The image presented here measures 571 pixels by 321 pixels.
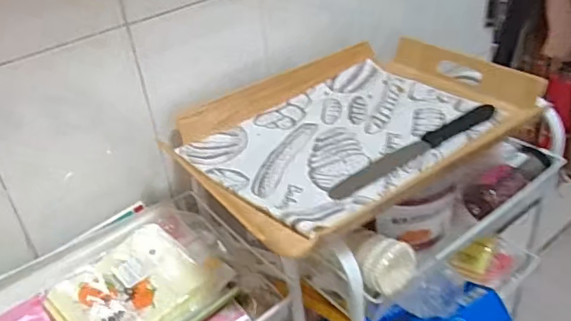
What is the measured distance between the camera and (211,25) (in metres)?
0.743

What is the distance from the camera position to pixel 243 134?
0.738 m

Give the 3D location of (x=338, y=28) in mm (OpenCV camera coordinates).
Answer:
(88, -219, 904)

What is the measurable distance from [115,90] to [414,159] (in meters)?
0.378

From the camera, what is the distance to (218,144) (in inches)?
28.38

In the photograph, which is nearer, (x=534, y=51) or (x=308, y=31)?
(x=308, y=31)

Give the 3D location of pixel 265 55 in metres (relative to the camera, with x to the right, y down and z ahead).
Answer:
(-0.031, -0.158, 0.824)

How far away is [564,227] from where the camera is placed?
2026mm

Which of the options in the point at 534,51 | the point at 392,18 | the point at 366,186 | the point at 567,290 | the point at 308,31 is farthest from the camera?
the point at 534,51

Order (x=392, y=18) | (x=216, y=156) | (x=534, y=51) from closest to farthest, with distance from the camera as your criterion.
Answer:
(x=216, y=156) → (x=392, y=18) → (x=534, y=51)

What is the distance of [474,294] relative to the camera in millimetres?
742

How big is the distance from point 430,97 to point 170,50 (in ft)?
1.192

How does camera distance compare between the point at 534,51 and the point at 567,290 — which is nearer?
the point at 567,290

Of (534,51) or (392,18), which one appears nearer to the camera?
(392,18)

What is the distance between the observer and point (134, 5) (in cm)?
66.1

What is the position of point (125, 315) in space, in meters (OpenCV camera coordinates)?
(-0.186, 0.181, 0.634)

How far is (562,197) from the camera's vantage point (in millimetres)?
2013

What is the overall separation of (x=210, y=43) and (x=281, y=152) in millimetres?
189

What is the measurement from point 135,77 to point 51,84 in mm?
100

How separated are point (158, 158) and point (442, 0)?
24.97 inches

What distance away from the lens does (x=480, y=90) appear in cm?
75.0

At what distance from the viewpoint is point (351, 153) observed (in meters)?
0.673

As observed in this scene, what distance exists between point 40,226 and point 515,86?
633 millimetres
